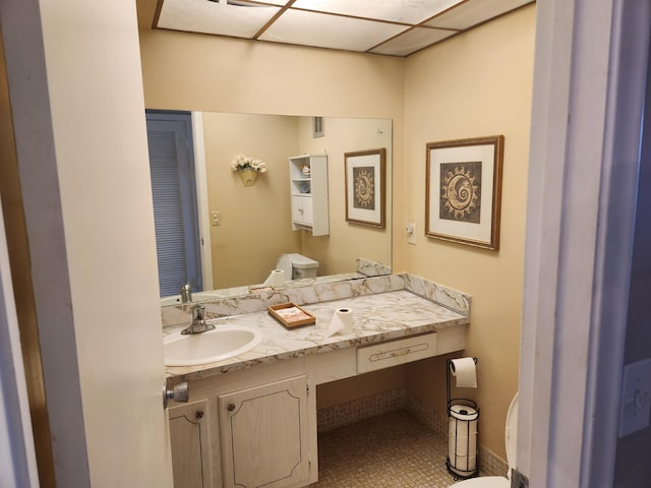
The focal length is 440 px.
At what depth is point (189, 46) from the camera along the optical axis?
206 centimetres

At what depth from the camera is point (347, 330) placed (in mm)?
2072

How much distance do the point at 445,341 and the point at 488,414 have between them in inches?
17.0

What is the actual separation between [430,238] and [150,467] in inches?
76.3

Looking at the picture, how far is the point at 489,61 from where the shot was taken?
80.0 inches

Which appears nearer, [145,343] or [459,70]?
[145,343]

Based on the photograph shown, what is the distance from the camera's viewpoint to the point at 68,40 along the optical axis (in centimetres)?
53

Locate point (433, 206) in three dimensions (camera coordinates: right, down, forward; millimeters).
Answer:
(607, -208, 2449)

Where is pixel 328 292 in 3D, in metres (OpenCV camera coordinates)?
(0.01, 0.28, 2.57)

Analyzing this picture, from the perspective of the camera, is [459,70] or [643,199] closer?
[643,199]

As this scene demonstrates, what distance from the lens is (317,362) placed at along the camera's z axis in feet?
6.58

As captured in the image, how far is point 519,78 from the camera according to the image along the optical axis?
1902 millimetres

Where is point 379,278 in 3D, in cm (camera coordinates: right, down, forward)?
(34, 21, 271)

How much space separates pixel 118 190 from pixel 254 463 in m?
1.60

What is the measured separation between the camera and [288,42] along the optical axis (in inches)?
87.9

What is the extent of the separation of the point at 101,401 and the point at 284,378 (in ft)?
4.66

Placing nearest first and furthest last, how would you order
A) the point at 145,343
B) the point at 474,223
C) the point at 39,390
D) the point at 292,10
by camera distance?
1. the point at 39,390
2. the point at 145,343
3. the point at 292,10
4. the point at 474,223

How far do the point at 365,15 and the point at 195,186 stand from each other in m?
1.12

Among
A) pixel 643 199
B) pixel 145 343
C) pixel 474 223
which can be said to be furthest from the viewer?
pixel 474 223

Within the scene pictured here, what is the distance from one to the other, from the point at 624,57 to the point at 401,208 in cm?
210

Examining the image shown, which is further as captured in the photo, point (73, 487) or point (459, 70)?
point (459, 70)

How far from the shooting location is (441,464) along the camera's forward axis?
2.40 metres

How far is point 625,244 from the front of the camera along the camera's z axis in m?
0.64
